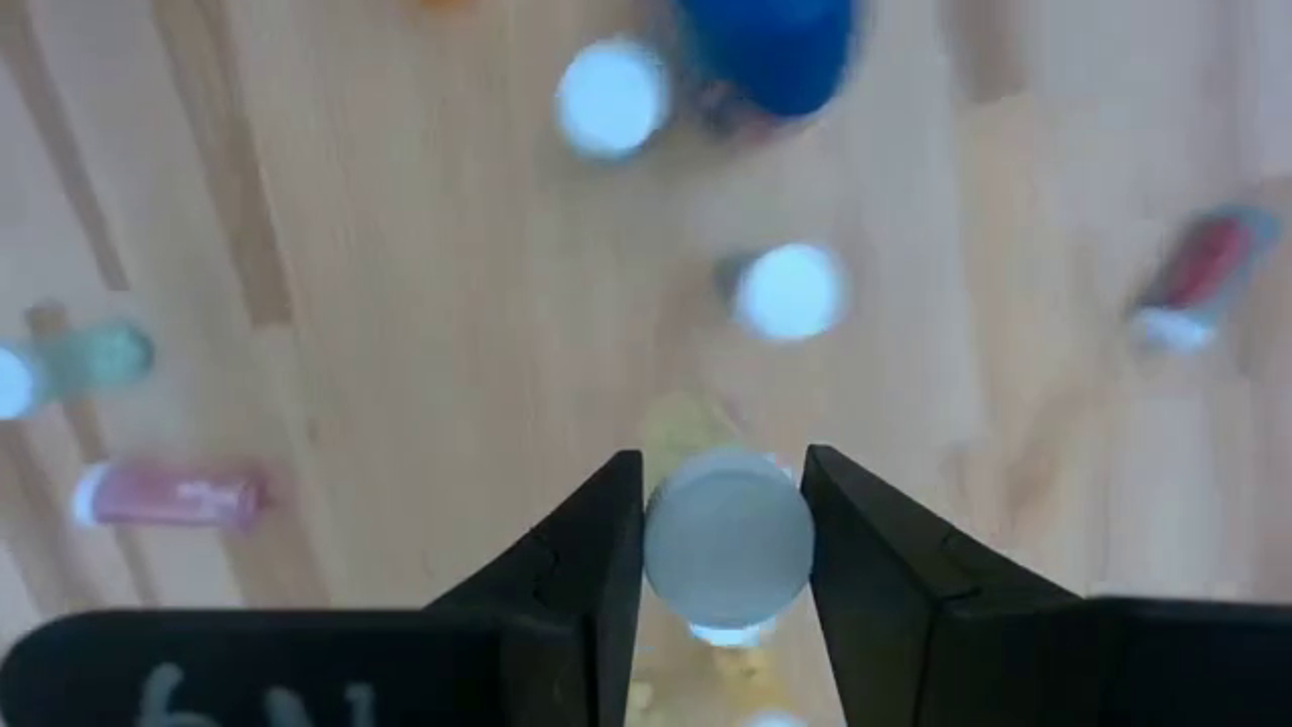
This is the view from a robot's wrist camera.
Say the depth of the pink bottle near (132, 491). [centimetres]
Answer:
27.7 centimetres
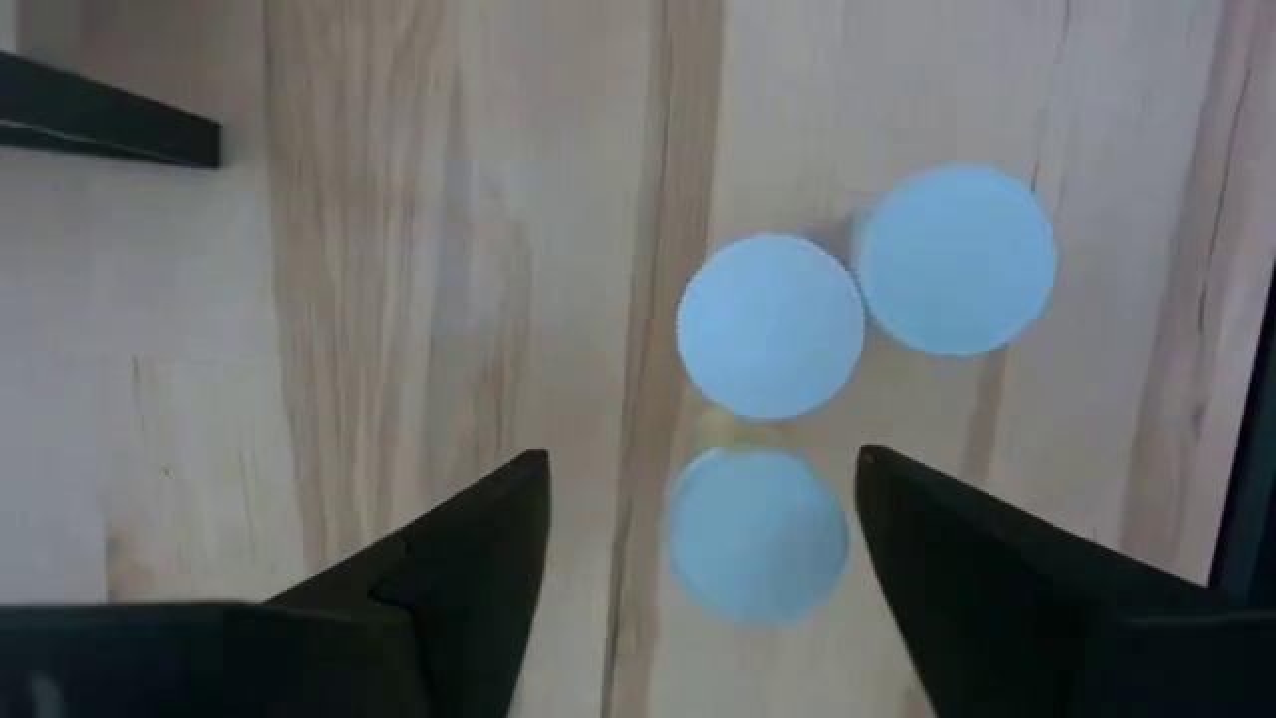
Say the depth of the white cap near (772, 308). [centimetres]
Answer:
9.0 centimetres
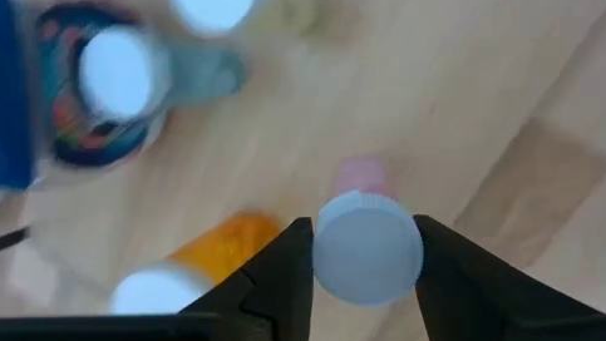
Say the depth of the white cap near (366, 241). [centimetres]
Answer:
9.4 centimetres
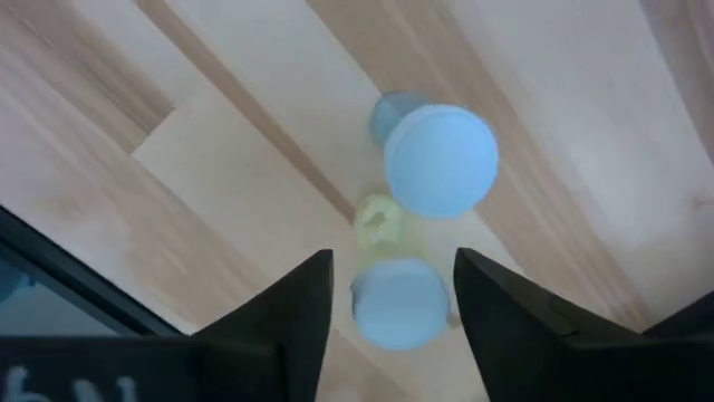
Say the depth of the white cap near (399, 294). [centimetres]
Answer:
9.6 centimetres
